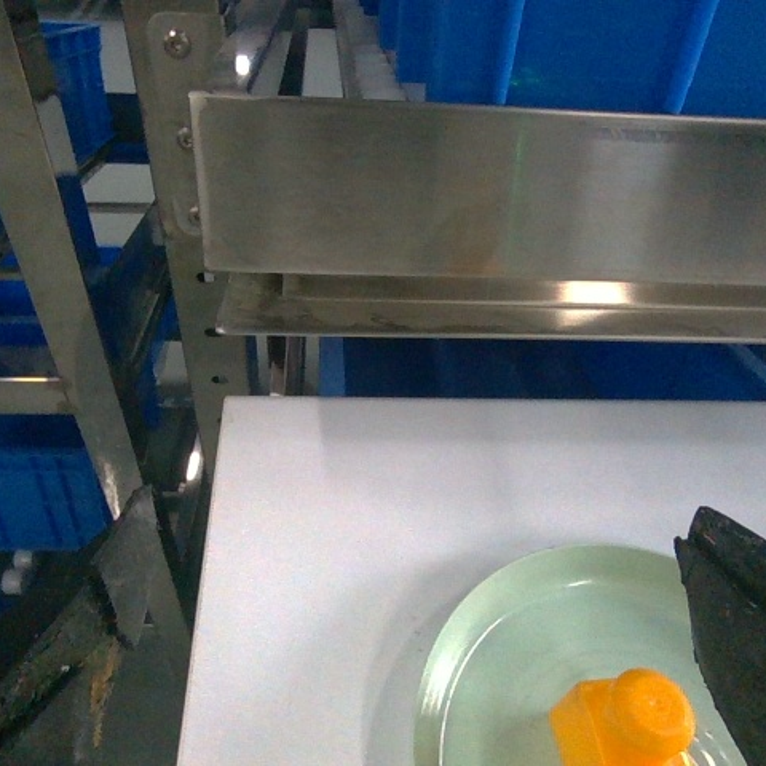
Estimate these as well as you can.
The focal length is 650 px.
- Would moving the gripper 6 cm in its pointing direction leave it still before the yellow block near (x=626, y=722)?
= no
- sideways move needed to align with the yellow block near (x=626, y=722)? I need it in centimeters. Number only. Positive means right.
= 7.6
